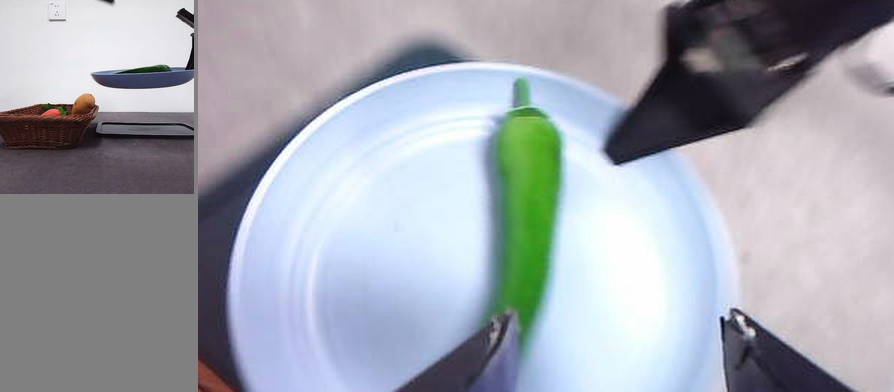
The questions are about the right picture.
<question>Relative to the hand, does the plate seen at x=403, y=287 fall on the left or right? Use a full sentence.</question>
<answer>To reach the plate seen at x=403, y=287, the hand has to go left.</answer>
<question>how much further forward from the fingertips to the plate seen at x=403, y=287
(Unit: m) Use a full sentence.</question>
<answer>The fingertips would draw level with the plate seen at x=403, y=287 after a forward move of 0.155 meters.</answer>
